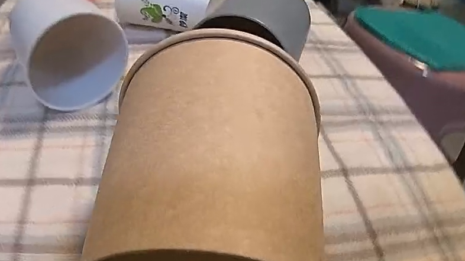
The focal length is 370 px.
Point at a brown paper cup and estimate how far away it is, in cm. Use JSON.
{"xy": [209, 182], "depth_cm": 8.3}
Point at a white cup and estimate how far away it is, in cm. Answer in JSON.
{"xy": [67, 52], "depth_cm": 23.8}
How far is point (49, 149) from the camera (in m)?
0.213
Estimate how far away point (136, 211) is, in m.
0.083
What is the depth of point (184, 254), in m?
0.075
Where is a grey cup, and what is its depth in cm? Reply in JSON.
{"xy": [268, 18], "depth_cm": 20.0}
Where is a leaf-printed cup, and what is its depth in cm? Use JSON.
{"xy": [167, 0], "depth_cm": 27.9}
